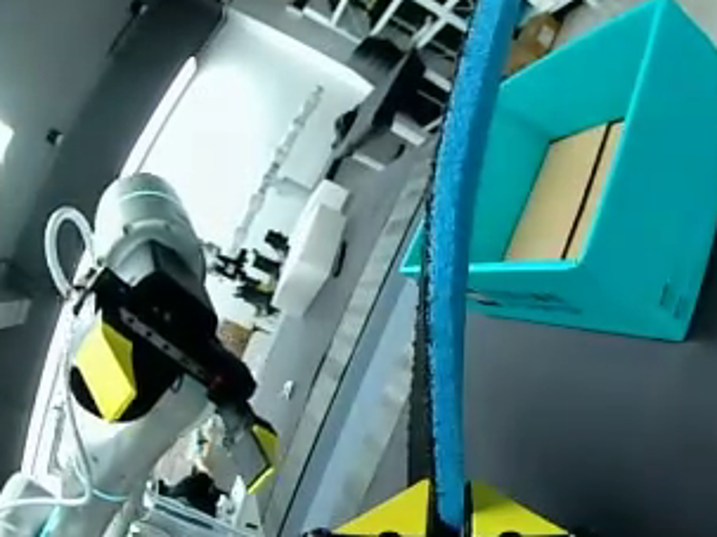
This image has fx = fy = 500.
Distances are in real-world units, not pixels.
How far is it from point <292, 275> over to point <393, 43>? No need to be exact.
3.3 m

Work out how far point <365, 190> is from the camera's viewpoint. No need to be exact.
2.1 m

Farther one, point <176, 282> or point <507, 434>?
point <507, 434>

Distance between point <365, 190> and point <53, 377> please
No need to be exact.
3.9 m

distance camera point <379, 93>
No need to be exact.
3.7 m

